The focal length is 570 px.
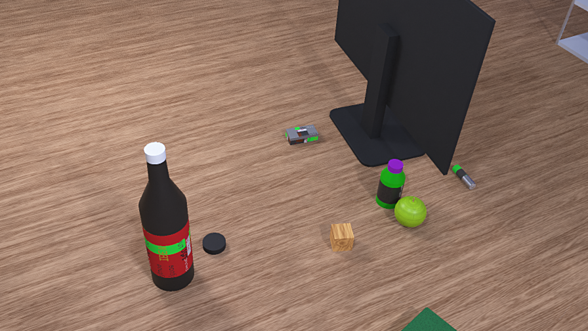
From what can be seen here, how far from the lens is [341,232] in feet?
3.56

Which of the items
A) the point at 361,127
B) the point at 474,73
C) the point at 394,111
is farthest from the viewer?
the point at 361,127

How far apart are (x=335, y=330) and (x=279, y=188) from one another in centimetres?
35.1

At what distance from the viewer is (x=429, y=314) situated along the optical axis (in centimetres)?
95.9

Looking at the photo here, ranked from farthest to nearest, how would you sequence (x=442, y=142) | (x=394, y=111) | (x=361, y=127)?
1. (x=361, y=127)
2. (x=394, y=111)
3. (x=442, y=142)

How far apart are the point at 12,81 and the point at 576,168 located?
54.96 inches

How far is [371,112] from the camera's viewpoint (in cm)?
130.7

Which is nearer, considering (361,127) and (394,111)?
(394,111)

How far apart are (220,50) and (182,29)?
16.7 centimetres

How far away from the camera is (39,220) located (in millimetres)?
1117

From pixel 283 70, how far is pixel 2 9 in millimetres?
898

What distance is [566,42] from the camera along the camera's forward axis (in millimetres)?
1729

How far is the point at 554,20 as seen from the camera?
1855mm

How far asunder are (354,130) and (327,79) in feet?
0.77

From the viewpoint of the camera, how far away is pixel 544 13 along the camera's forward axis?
1890 mm

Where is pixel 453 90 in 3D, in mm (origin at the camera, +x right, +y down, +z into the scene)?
(289, -135, 1029)

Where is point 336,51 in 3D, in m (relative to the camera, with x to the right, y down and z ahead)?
(0.122, -0.329, 1.643)

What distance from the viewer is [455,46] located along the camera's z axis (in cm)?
99.9

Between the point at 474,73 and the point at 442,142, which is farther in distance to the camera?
the point at 442,142

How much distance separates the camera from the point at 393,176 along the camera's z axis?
113.7 cm

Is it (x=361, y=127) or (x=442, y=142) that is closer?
(x=442, y=142)

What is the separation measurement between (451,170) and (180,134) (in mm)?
628

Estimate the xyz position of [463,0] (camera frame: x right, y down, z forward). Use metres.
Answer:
(0.283, -0.275, 0.951)
